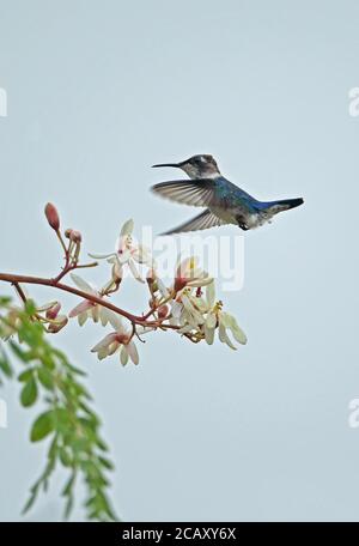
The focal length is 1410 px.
Input: Estimate the camera's range to the flower seen at x=127, y=253.
Options: 14.7 inches | 21.3 inches
Output: 21.3 inches
Input: How much distance separates the camera from point x=162, y=315?
Options: 99.2 inches | 45.3 inches | 20.7 inches | 217.0 inches
Output: 20.7 inches
Input: the camera and point x=60, y=420 less than 32 inches apart?
Options: No | Yes
Output: Yes
Input: Camera-to-point x=183, y=267 range?
Options: 20.9 inches | 32.5 inches
Output: 20.9 inches
